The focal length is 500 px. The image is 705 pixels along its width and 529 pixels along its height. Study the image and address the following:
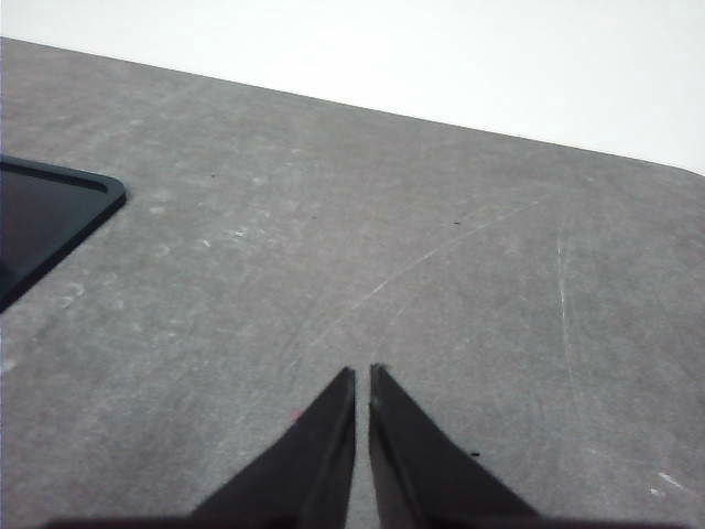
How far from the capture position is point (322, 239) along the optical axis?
39.5 cm

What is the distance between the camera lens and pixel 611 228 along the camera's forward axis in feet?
1.645

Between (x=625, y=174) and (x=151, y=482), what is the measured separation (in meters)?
0.643

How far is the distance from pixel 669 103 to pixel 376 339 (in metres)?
0.576

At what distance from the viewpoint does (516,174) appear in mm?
581

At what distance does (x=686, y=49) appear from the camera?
0.610 m

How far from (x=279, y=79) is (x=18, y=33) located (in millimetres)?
366

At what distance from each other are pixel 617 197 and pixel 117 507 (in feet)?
1.861

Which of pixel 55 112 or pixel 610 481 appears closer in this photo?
pixel 610 481

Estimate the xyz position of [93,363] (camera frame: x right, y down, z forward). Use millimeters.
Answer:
(-139, 52, 259)

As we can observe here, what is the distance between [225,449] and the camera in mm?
232

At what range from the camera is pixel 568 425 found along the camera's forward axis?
0.911 feet

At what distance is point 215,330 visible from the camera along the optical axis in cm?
29.4

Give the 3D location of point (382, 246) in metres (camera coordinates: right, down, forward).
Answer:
(0.017, -0.014, 0.403)

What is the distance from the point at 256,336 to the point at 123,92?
0.441 meters

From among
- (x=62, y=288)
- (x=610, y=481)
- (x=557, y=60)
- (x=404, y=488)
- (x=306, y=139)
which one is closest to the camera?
(x=404, y=488)

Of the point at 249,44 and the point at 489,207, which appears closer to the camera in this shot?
the point at 489,207

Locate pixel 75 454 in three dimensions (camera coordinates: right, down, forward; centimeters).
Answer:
(-12.5, 8.3, 21.7)

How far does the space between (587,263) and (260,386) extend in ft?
1.012

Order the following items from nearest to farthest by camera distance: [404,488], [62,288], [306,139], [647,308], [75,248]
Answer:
[404,488]
[62,288]
[75,248]
[647,308]
[306,139]

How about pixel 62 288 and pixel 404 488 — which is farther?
pixel 62 288

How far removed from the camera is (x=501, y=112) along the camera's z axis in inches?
26.65

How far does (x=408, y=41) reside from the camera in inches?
25.15
